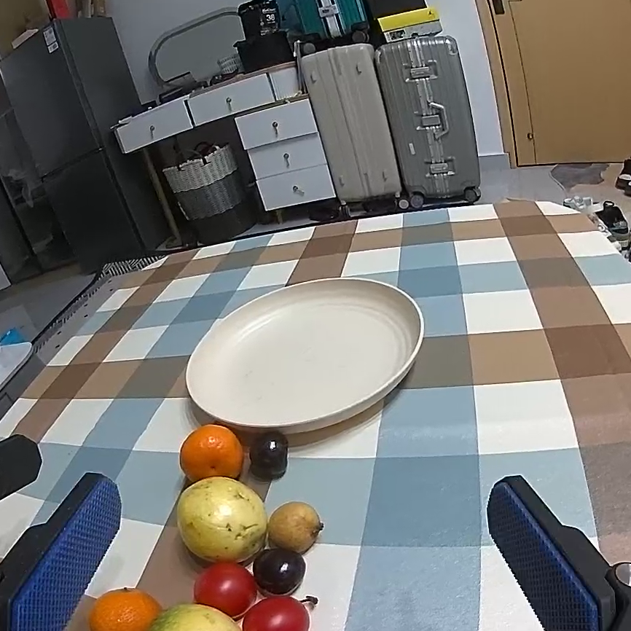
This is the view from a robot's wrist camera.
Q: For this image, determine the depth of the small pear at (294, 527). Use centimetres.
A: Its depth is about 22.4cm.
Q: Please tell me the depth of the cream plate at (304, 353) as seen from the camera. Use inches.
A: Its depth is about 15.1in.
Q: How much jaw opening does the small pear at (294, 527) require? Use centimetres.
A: Best guess: 2.8cm.
